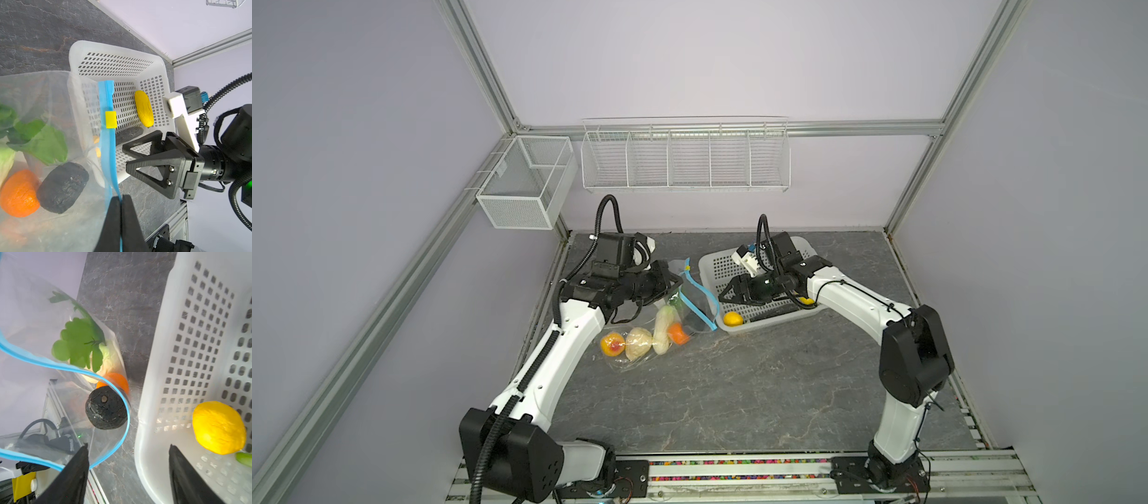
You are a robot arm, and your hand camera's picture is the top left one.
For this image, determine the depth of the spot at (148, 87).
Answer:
51.0 centimeters
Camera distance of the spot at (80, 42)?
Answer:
24.2 centimeters
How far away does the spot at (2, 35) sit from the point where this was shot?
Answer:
24.2 centimeters
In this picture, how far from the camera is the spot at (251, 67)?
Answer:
63.3 centimeters
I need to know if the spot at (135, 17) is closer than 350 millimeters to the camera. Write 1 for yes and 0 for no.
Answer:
0
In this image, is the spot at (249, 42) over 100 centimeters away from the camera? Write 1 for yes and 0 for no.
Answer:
0
